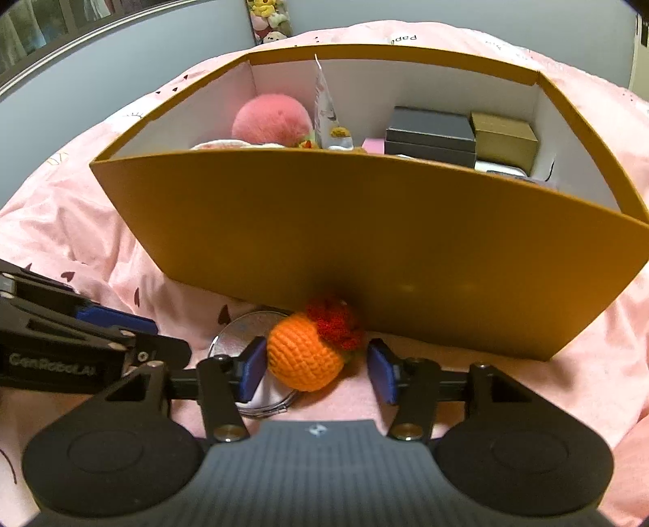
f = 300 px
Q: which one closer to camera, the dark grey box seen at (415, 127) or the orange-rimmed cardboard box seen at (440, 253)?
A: orange-rimmed cardboard box
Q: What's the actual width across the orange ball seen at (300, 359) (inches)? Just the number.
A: 1.4
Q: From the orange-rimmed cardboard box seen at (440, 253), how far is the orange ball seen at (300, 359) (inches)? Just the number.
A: 2.9
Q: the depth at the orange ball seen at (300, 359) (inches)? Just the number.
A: 5.1
